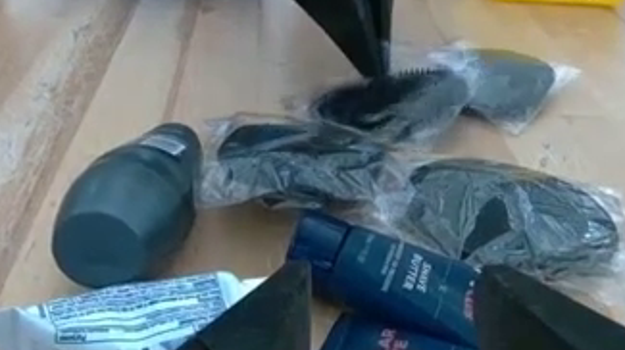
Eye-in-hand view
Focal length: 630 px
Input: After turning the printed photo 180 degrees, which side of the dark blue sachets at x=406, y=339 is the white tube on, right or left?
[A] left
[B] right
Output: B
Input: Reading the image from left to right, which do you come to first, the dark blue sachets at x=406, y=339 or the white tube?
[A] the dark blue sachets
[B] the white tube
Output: B
